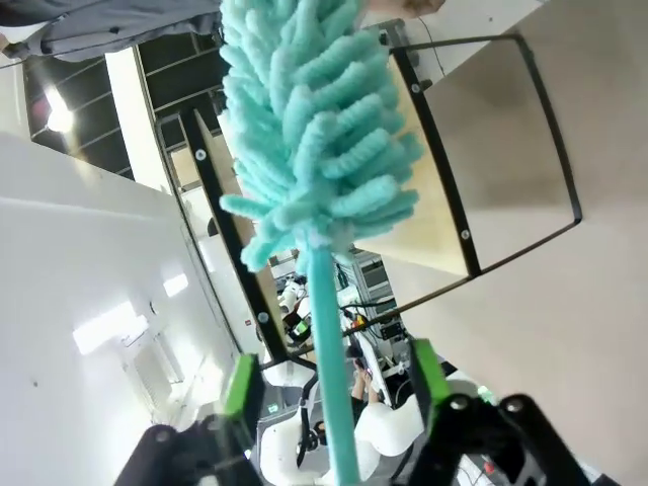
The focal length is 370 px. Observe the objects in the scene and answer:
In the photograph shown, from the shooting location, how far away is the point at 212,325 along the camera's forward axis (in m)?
5.479

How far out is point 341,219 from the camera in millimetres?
137

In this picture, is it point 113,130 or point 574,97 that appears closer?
point 574,97

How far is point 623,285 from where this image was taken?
0.284 m

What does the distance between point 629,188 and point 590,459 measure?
0.412 metres

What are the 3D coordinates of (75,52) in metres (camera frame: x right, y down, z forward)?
(-0.377, -0.301, 0.401)

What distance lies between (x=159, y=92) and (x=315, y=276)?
22.069 feet

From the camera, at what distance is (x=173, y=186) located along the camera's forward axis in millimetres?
5778

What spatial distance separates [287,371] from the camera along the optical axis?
1038 millimetres

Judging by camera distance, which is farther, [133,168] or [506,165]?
[133,168]

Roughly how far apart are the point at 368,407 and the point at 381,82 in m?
1.070

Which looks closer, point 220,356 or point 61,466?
point 61,466

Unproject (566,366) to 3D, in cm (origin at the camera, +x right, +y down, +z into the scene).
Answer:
(33.6, 16.1, 41.1)

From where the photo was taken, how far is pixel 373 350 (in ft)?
8.395

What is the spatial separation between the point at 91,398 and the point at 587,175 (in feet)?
8.391

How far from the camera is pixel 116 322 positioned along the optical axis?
260.3 cm

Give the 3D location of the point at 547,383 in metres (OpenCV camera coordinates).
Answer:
(0.346, 0.206, 0.467)

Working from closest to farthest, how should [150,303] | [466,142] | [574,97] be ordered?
[574,97] < [466,142] < [150,303]

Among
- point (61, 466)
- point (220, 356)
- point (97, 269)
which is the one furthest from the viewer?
point (220, 356)

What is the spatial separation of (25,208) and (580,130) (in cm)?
265.6

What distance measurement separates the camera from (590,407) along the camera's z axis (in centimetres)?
37.1

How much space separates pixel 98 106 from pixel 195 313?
3.948 m

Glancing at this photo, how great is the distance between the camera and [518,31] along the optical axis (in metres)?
0.296
